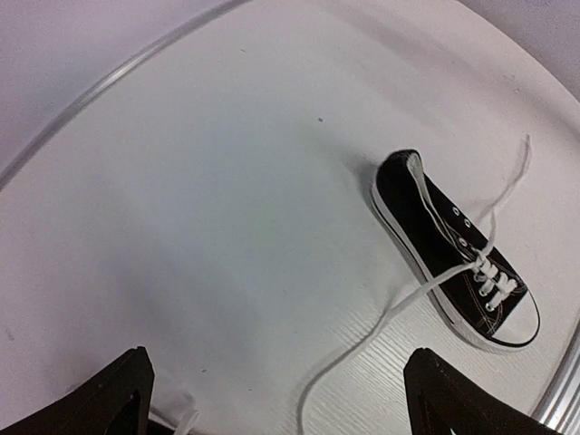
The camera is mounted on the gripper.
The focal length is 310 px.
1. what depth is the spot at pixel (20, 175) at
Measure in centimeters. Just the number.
32.4
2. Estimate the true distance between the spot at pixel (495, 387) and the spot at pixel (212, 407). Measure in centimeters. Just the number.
29.8
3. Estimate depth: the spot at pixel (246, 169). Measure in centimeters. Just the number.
32.4
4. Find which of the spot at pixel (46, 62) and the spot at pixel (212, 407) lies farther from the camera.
spot at pixel (46, 62)
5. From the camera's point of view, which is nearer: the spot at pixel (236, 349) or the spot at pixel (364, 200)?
spot at pixel (236, 349)
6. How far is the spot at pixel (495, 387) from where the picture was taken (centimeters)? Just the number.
24.4
